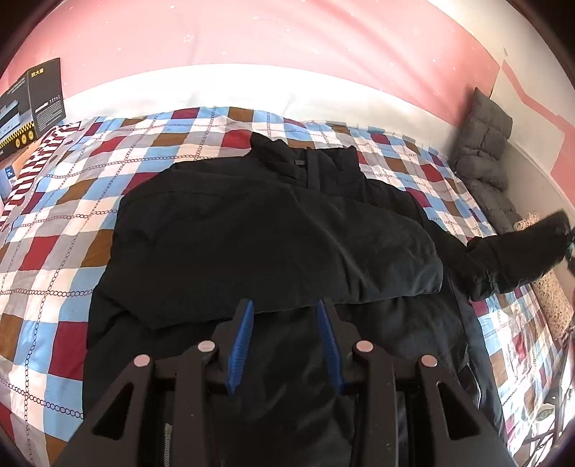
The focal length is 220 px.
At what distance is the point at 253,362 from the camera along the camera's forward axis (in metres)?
0.165

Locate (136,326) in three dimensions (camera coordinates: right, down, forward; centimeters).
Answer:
(-13.4, 7.3, 15.7)

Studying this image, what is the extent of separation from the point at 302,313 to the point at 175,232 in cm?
14.7

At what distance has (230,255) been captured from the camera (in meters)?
0.185

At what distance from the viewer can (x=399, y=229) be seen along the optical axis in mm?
262

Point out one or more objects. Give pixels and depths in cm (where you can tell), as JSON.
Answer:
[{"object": "puffy black jacket", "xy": [272, 230], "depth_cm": 20.0}, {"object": "grey cushion", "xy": [482, 143]}, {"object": "white sheet band", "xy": [215, 86]}, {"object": "checkered quilt", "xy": [72, 200]}]

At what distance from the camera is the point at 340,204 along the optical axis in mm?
263

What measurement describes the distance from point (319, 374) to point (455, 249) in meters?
0.306

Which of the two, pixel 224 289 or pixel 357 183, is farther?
pixel 357 183

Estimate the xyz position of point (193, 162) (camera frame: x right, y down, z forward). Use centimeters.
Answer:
(-13.7, -12.4, 29.4)

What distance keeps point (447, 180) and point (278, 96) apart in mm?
656

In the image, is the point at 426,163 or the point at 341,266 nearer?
the point at 341,266

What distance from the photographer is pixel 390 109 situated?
23.06 inches

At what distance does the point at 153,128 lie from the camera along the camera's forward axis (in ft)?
1.348

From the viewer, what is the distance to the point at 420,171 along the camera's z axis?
58.7 centimetres

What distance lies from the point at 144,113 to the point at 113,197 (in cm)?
39.2

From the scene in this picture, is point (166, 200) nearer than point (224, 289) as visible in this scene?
No

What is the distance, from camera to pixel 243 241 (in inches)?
7.56
